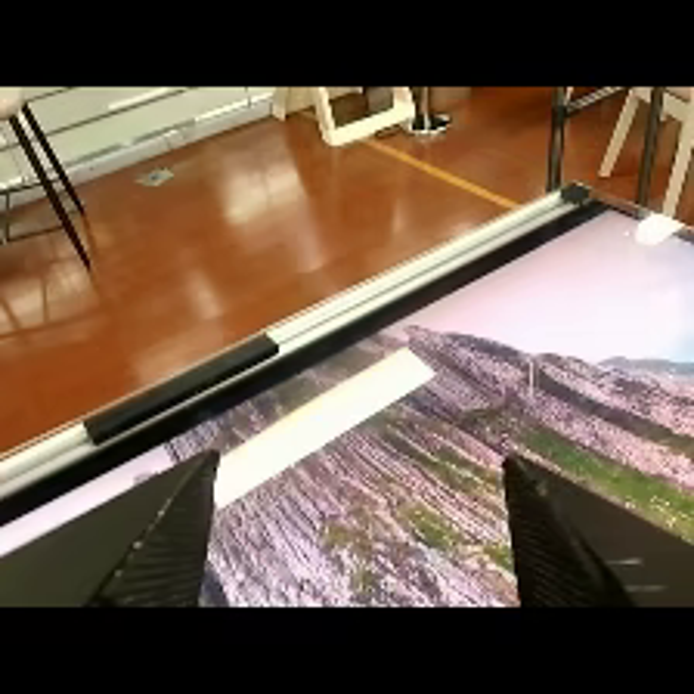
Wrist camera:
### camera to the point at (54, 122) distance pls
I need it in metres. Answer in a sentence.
The point at (54, 122) appears at a camera distance of 3.3 meters.

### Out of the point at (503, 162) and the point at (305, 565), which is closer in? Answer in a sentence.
Of the point at (503, 162) and the point at (305, 565), the lower depth value goes to the point at (305, 565).

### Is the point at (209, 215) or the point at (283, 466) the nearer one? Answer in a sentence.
In this photo, of the point at (209, 215) and the point at (283, 466), the one closer to the camera is the point at (283, 466).

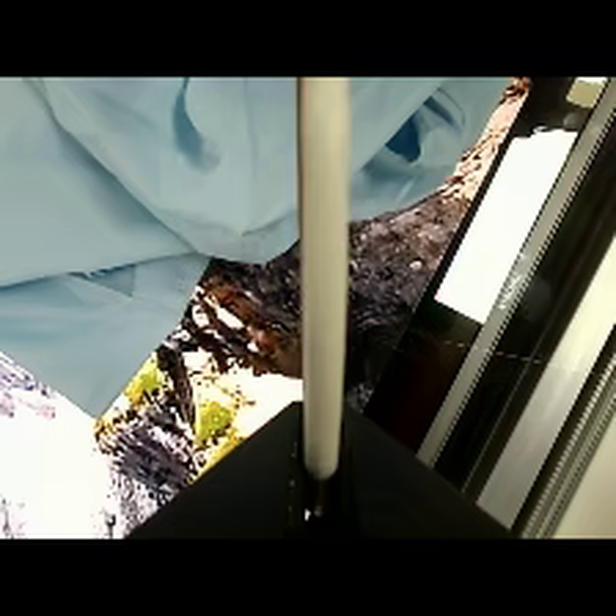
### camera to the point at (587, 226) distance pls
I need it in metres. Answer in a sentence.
The point at (587, 226) appears at a camera distance of 0.4 meters.

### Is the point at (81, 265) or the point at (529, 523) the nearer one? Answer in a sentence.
In this photo, of the point at (81, 265) and the point at (529, 523), the one closer to the camera is the point at (81, 265).

